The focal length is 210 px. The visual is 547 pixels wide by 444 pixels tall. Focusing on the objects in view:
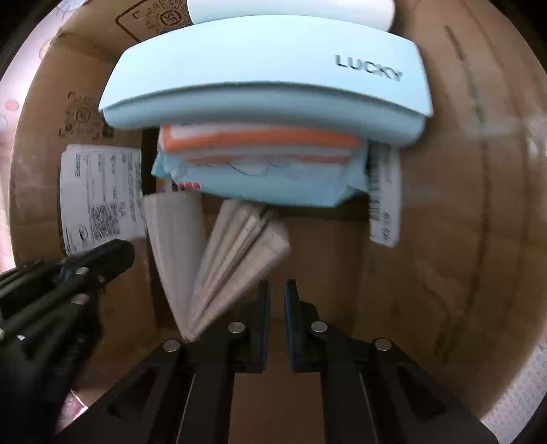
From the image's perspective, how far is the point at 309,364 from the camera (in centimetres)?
6.7

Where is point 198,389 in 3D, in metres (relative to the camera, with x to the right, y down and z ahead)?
(-0.023, 0.048, 0.047)

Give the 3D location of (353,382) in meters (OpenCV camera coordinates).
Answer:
(0.025, 0.047, 0.050)

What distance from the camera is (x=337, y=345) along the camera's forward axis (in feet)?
0.231

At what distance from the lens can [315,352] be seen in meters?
0.071

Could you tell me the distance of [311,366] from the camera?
6.7cm

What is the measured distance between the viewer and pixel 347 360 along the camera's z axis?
0.200ft

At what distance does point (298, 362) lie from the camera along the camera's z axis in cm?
6.7

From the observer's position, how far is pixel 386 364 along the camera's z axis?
0.186 feet

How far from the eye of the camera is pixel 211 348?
68 millimetres

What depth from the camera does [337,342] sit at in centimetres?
7.2

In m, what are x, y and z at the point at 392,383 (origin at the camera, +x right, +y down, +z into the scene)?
(0.039, 0.050, 0.047)
